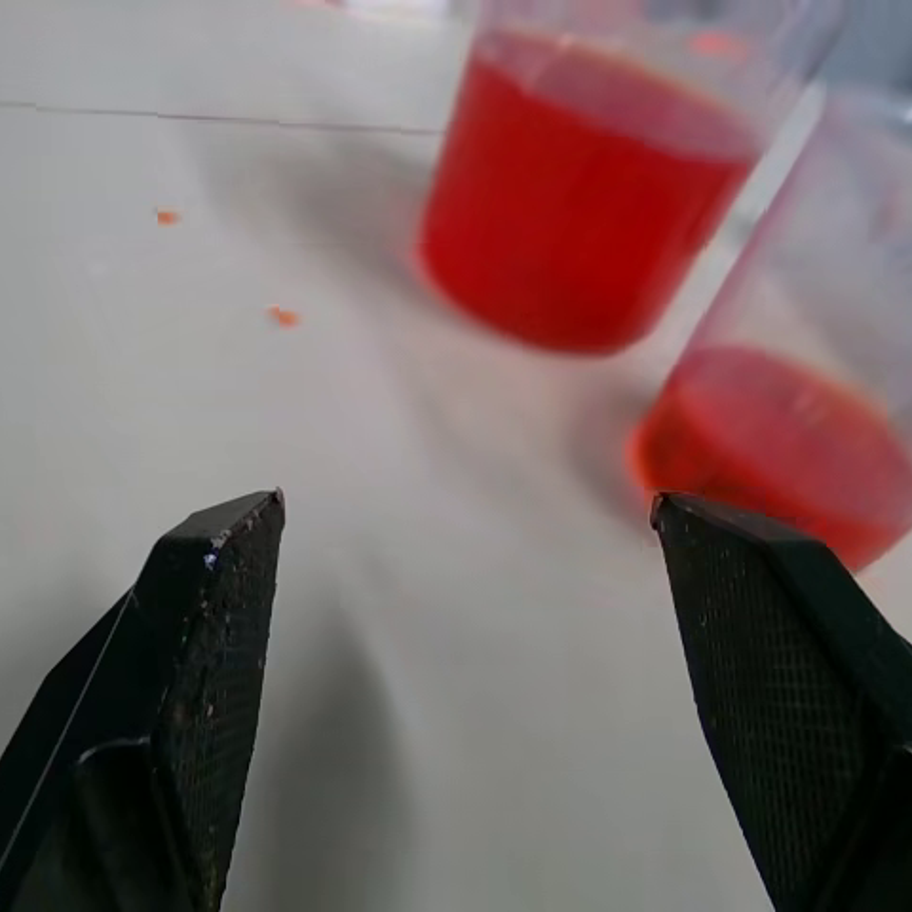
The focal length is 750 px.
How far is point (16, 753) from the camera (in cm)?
6.0
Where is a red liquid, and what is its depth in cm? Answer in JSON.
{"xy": [588, 175], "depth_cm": 19.7}
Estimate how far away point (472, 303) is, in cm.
22.8
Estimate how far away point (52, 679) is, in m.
0.065
